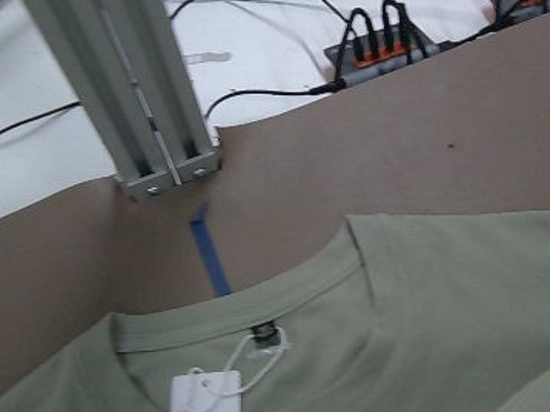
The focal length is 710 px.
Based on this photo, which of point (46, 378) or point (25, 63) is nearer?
point (46, 378)

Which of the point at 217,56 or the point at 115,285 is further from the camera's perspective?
the point at 217,56

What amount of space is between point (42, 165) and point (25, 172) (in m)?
0.015

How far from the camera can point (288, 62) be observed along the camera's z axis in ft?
2.239

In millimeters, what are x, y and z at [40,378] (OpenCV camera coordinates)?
(-138, 103, 446)

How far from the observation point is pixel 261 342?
443mm

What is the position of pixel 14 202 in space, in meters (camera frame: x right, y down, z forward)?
(-0.221, -0.004, 0.640)

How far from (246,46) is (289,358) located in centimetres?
36.2

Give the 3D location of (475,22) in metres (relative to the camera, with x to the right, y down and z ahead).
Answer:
(0.198, -0.182, 0.681)

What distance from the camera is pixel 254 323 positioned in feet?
1.476

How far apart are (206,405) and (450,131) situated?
0.250 meters

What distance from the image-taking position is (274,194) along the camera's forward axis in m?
0.493

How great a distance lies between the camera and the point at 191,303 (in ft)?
1.516

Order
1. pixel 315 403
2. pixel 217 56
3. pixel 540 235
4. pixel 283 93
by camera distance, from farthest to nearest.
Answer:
pixel 217 56 > pixel 283 93 > pixel 540 235 > pixel 315 403

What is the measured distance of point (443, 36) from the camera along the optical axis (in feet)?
2.226

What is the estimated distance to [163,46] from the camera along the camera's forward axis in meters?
0.391

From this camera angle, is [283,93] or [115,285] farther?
[283,93]

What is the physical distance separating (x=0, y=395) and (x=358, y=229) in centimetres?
23.8

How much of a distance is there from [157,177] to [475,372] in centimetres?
23.8

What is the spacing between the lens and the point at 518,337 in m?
0.426

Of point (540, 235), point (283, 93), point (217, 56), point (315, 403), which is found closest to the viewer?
point (315, 403)

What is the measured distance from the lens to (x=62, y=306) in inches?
18.53

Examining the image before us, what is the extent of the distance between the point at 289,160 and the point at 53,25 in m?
0.198
